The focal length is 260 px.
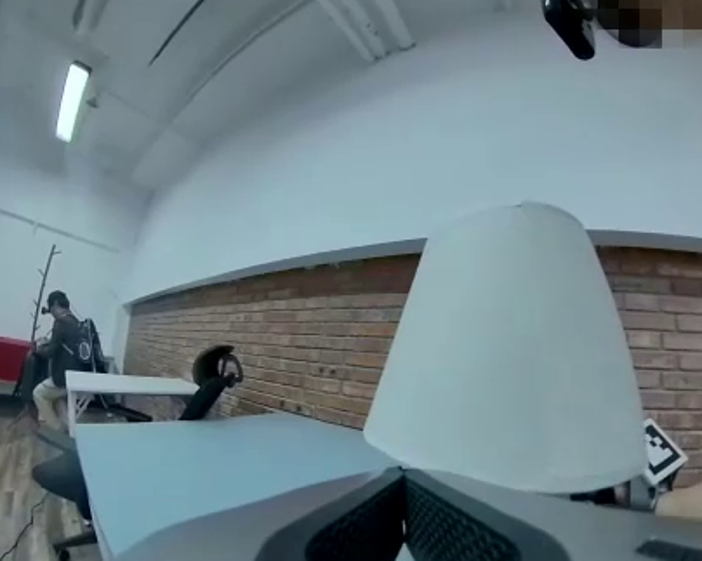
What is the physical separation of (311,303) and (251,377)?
0.55 m

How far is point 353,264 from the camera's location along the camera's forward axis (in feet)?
3.82

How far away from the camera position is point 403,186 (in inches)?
38.50

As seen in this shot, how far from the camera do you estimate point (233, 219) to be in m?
1.67

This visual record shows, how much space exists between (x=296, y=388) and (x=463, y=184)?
3.512 ft

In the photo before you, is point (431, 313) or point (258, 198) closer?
point (431, 313)

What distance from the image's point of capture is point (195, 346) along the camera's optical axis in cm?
180.9

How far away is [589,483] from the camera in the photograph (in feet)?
0.25

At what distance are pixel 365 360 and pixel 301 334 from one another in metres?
0.38

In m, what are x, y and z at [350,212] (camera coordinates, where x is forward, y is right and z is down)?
(1.086, -0.007, -0.276)

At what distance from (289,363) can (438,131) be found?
1.20 m

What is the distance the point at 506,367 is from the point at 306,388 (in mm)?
1108

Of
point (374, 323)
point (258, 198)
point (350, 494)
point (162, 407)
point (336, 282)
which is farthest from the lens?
point (162, 407)

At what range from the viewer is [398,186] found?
99.4 centimetres

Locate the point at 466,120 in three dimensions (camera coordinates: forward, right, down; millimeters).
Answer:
(935, 425, -656)

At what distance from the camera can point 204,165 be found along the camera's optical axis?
8.283 feet

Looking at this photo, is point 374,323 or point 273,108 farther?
point 273,108

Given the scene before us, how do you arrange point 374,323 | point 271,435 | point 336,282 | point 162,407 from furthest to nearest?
point 162,407, point 336,282, point 374,323, point 271,435

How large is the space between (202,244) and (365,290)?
4.643 ft

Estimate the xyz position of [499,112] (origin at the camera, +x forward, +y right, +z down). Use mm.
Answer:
(868, 535, -687)

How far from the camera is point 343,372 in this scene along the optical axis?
1015mm

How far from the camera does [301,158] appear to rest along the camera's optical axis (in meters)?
1.46

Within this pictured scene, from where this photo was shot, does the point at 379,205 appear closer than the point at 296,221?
Yes
